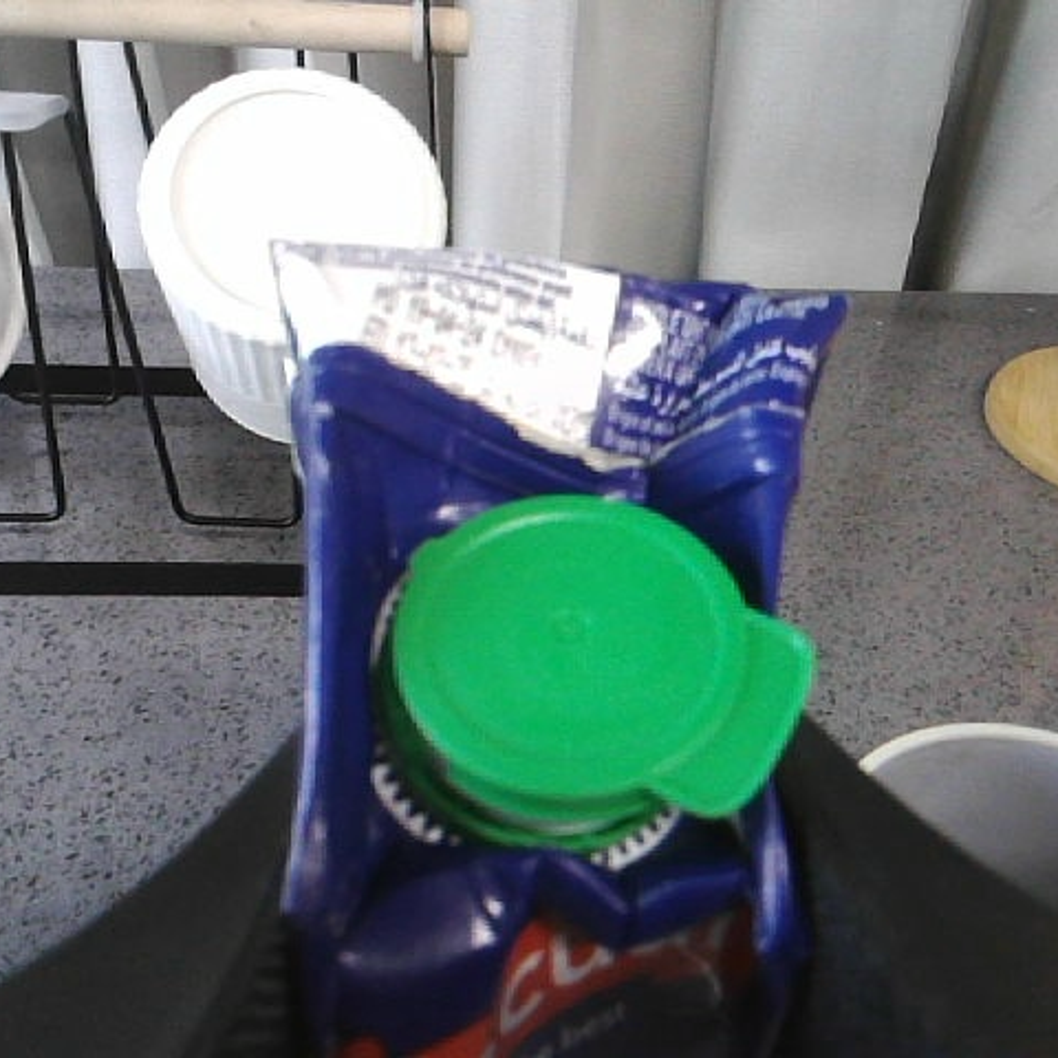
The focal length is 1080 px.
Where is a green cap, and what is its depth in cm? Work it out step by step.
Location: (589, 682)
Edge pixels: (391, 643), (803, 702)
Apparent size = √((803 − 391)² + (702 − 643)²) = 416 px
True size ≈ 3.2 cm
Distance = focal length × true size / apparent size = 1080 × 3.2 / 416 = 8.3 cm
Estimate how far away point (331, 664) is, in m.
0.082
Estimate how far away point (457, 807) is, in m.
0.084
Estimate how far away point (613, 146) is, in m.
0.520
